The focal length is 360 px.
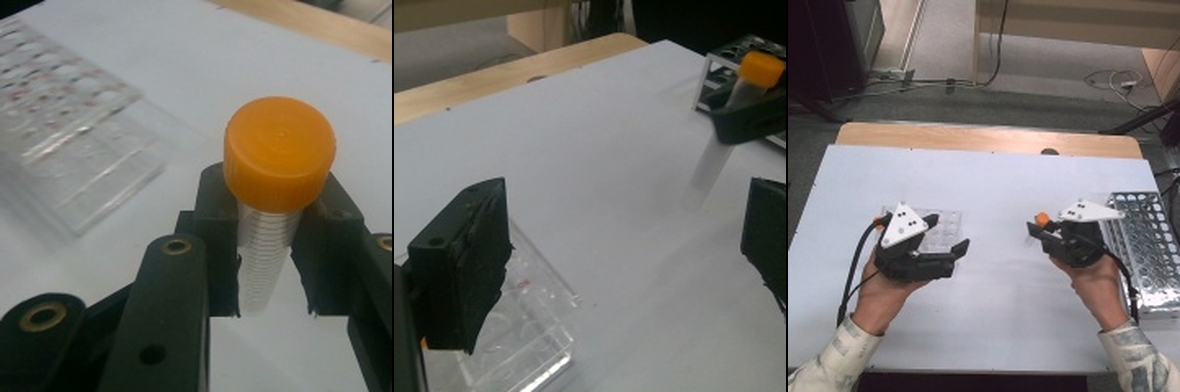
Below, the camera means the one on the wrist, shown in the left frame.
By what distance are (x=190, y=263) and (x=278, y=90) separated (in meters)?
0.284

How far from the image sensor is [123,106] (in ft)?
0.715

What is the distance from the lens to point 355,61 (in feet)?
1.089

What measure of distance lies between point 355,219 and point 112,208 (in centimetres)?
20.8

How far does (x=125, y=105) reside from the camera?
0.716 feet

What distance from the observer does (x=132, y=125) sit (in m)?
0.269

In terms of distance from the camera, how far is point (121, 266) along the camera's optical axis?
23.1 cm

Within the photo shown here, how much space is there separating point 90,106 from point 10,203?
10.9 centimetres

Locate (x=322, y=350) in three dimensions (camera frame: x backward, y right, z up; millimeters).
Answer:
(-182, 68, -83)

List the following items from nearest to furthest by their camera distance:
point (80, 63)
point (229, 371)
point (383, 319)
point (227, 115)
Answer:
1. point (383, 319)
2. point (229, 371)
3. point (80, 63)
4. point (227, 115)

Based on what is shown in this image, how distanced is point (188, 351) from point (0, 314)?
21.2cm

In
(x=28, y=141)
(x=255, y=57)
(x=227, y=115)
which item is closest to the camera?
(x=28, y=141)

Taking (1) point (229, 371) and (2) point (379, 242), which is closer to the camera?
(2) point (379, 242)

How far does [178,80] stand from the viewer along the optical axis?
1.131 ft

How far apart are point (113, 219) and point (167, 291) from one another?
0.655 ft

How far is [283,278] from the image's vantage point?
21.0 centimetres

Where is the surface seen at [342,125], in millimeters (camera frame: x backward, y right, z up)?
(-282, 122, 59)

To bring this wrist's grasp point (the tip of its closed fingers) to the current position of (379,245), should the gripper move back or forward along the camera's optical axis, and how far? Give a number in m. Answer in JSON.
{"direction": "back", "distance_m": 0.041}

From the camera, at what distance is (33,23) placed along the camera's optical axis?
0.448 meters

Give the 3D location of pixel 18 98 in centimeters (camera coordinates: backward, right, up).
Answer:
(-23.4, -10.9, 6.1)

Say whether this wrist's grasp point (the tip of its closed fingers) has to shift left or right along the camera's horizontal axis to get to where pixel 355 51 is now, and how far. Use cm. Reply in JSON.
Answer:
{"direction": "right", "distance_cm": 13.9}

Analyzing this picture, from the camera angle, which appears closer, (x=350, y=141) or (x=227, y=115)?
(x=350, y=141)

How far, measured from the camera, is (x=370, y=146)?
0.265 m

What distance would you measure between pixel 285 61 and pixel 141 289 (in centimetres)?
33.5

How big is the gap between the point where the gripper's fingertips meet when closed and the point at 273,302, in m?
0.109

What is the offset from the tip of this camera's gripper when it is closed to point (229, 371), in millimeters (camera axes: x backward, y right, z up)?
(-74, -4, -85)

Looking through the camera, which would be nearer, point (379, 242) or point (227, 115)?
point (379, 242)
